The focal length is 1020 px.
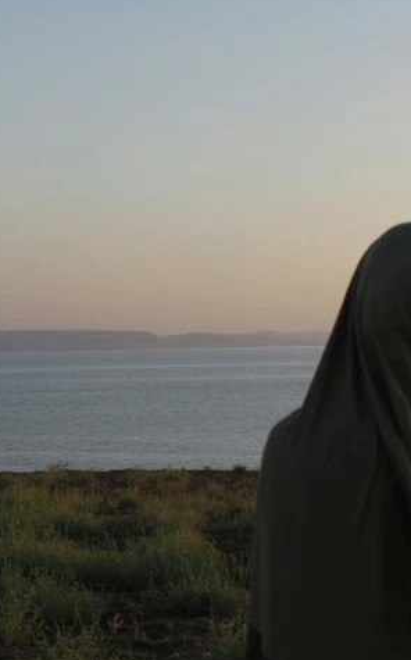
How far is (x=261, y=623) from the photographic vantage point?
1.86 meters

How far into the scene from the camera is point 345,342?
73.4 inches

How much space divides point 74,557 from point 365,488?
7.92 m

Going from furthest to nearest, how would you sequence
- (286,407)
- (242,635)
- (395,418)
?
(286,407), (242,635), (395,418)

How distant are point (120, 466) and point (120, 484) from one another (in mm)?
11783

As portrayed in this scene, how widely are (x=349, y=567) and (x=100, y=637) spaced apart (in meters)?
5.27

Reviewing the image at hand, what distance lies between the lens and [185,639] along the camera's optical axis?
273 inches

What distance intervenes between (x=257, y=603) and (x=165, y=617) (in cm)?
607

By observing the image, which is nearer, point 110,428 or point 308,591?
point 308,591

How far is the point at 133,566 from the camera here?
893 centimetres

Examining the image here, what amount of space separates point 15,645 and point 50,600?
742 mm

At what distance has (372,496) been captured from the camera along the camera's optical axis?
5.59 feet

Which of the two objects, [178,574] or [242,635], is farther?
[178,574]

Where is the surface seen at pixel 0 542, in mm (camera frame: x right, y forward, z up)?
(-2010, 9949, -2088)

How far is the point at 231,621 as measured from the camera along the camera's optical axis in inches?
269

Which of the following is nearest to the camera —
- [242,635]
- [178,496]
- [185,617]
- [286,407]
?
[242,635]

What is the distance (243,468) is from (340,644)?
2040 centimetres

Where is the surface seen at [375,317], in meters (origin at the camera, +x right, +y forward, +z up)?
(0.29, 1.75, 0.02)

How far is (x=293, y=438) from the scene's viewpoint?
180cm

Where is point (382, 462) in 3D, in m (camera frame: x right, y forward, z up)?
(0.30, 1.71, -0.22)

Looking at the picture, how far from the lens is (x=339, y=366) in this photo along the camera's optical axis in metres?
1.86

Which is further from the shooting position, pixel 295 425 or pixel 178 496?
pixel 178 496

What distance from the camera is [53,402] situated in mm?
75689
